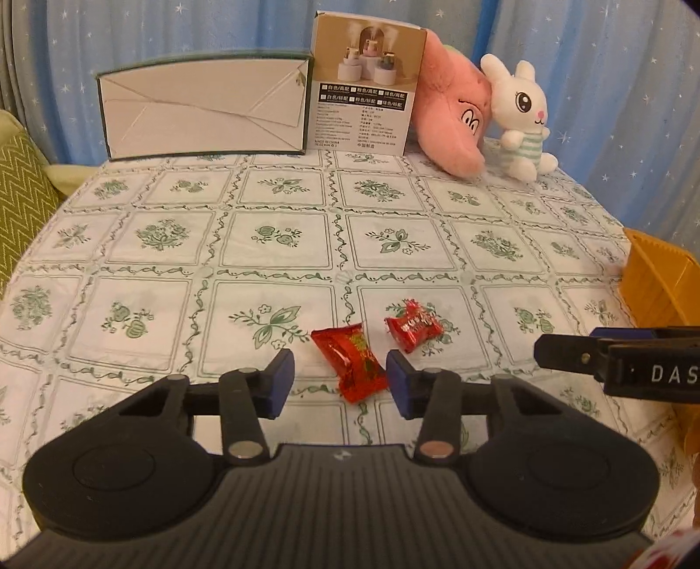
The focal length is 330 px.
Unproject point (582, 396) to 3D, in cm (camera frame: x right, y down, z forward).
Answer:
(17.5, 8.7, 17.8)

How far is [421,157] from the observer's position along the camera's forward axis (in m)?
0.419

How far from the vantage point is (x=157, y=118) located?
31.8cm

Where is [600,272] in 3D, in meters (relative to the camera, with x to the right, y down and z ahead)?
(0.296, -0.006, 0.288)

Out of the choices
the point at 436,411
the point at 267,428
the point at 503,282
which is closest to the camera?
the point at 436,411

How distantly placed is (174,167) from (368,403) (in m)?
0.332

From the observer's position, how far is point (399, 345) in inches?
7.65

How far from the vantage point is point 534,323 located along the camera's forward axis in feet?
0.737

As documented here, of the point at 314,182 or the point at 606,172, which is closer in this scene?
the point at 314,182

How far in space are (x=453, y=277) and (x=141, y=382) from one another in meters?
0.233

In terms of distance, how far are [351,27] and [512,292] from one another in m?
0.330

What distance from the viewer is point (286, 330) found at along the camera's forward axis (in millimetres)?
198

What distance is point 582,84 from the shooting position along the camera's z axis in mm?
501

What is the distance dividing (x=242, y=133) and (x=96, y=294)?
0.252 m

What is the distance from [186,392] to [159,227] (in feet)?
0.718

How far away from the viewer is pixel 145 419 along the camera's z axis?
6.3 cm

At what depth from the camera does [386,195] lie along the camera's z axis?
329mm

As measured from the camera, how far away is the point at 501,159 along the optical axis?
0.427 meters

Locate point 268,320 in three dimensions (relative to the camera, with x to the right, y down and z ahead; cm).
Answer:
(-4.6, 2.7, 20.3)

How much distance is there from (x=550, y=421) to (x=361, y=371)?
117 millimetres

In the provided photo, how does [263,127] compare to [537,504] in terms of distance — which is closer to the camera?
[537,504]

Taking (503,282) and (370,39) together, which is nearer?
(503,282)

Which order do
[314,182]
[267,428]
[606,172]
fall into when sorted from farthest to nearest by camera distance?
[606,172]
[314,182]
[267,428]
